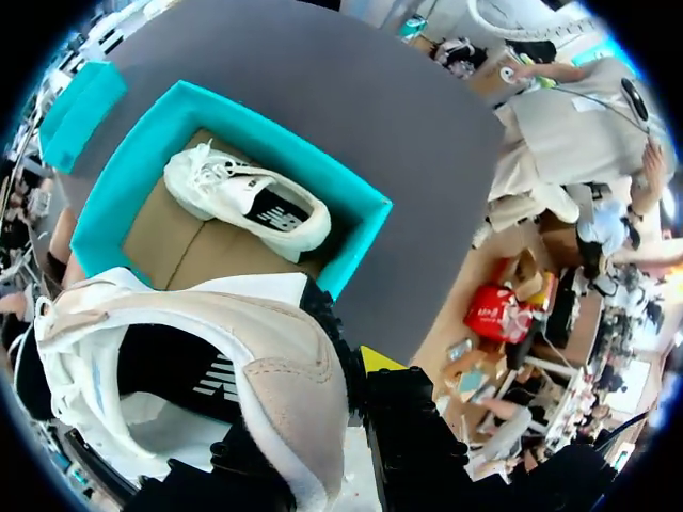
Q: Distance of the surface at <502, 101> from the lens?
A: 124.3cm
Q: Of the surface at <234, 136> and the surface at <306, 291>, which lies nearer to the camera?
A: the surface at <306, 291>
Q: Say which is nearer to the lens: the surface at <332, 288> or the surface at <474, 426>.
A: the surface at <332, 288>
